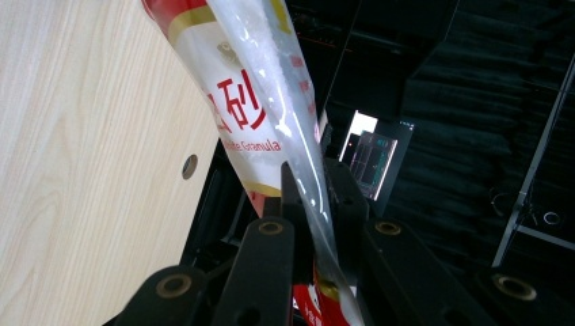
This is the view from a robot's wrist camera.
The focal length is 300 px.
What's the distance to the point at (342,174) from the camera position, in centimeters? approximately 9.6 cm
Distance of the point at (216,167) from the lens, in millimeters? approximately 1267 mm
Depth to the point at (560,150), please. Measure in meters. approximately 1.651 m
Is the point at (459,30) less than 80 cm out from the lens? no
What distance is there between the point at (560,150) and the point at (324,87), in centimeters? approximately 148.7 cm
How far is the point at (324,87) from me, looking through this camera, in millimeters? approximately 1179 mm
